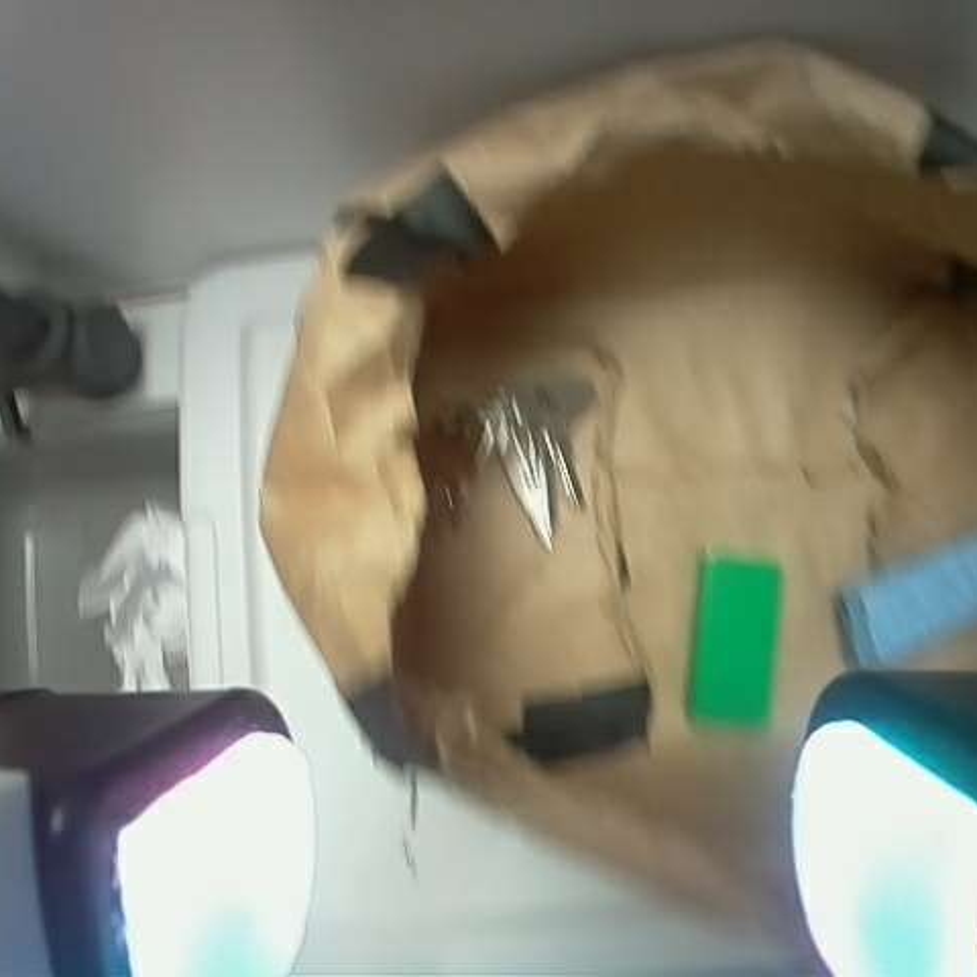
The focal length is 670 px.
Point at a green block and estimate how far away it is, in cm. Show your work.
Position in the image: (735, 640)
Edges: (727, 726), (743, 558)
Span in pixels = sqrt((743 - 727)^2 + (726 - 558)^2) = 169 px
Real span: about 6.2 cm
Distance from the camera = focal length * real span / span in pixels = 670 * 6.2 / 169 = 24.6 cm
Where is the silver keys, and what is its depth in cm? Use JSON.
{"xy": [528, 448], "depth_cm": 26.2}
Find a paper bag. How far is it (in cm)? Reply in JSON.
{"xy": [332, 438], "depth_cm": 15.9}
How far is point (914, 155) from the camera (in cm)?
16.4
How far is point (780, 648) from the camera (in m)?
0.252
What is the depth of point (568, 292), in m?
0.263
